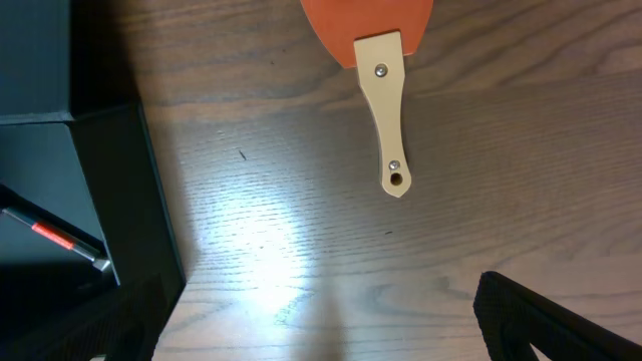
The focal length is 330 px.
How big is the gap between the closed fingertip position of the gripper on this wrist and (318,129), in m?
0.190

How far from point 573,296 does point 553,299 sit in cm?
2.0

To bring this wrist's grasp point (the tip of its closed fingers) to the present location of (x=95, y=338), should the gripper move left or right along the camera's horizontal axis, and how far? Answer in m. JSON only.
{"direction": "left", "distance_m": 0.047}

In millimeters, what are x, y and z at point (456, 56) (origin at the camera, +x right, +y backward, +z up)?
(108, -252, 95)

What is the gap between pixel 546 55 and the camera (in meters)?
0.252

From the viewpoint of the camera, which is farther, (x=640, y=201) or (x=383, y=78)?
(x=640, y=201)

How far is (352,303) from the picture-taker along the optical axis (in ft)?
1.093

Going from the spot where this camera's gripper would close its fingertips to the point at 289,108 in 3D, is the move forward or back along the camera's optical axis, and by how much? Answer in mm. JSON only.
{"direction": "forward", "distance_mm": 168}

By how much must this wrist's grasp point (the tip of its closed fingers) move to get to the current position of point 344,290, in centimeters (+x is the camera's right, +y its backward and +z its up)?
(2.7, -23.2, -7.7)

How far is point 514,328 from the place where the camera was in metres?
0.078

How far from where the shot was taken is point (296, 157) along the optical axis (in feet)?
0.910

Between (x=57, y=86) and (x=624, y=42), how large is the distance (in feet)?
1.289

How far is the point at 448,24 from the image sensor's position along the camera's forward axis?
0.798 feet

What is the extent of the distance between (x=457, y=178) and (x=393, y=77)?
112 millimetres

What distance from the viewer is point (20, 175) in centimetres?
27.7

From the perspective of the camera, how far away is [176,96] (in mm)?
258

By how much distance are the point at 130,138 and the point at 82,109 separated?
0.050 metres

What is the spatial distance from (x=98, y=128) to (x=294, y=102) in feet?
0.451

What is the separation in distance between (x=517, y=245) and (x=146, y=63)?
365mm

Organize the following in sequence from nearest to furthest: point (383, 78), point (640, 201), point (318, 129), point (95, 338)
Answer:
point (95, 338) < point (383, 78) < point (318, 129) < point (640, 201)

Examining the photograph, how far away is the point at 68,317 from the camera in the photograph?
65mm

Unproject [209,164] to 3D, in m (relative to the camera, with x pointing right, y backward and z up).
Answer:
(-0.093, -0.278, 0.012)

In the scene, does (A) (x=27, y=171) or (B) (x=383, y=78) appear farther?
(A) (x=27, y=171)

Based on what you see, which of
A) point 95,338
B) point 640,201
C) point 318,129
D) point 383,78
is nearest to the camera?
point 95,338

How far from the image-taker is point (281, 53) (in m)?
0.248

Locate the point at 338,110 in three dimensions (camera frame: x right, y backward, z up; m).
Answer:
(0.017, -0.264, 0.055)

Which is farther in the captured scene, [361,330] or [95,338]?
[361,330]
